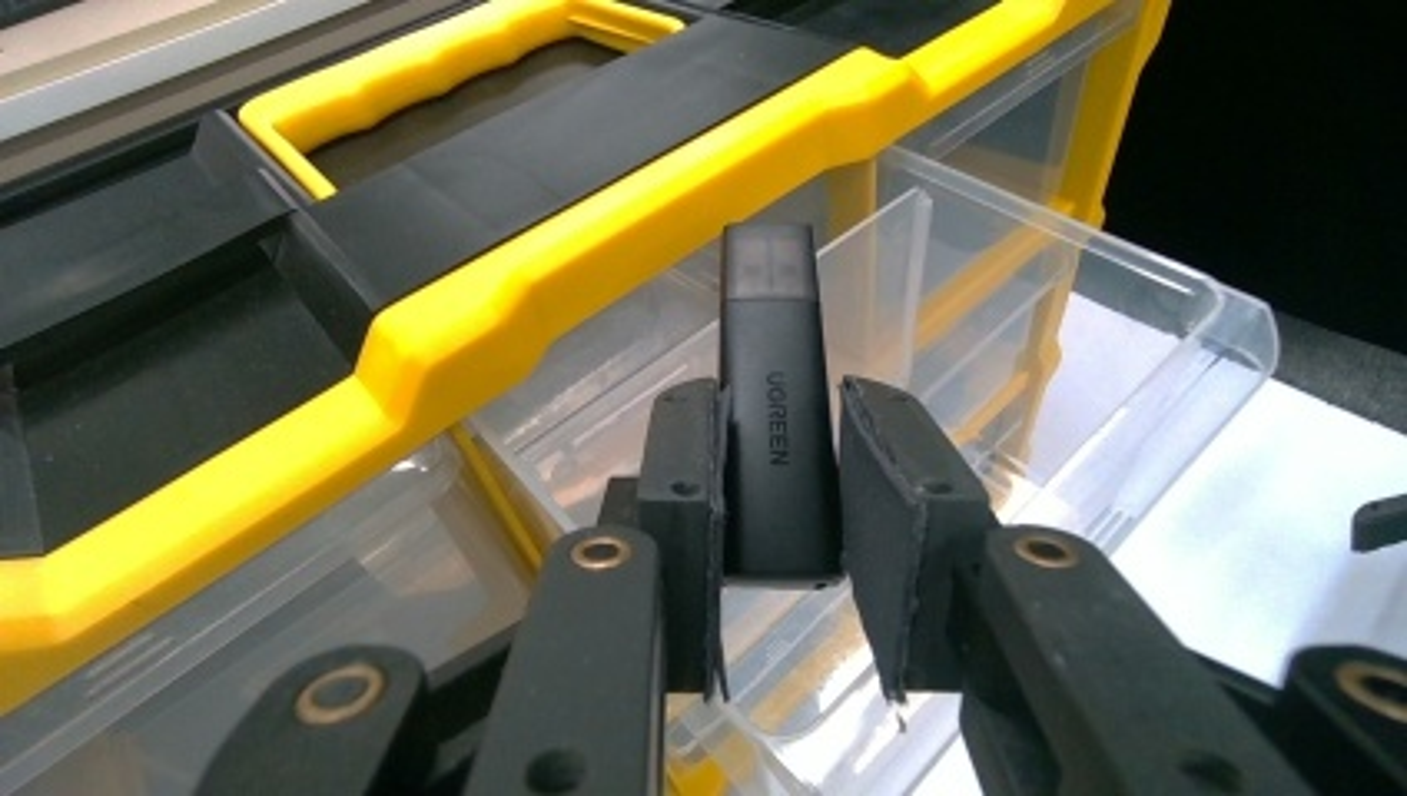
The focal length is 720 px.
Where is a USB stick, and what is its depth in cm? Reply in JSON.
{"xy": [778, 465], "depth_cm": 9.3}
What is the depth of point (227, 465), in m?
0.114
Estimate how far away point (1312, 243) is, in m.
1.101
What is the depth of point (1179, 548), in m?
0.401
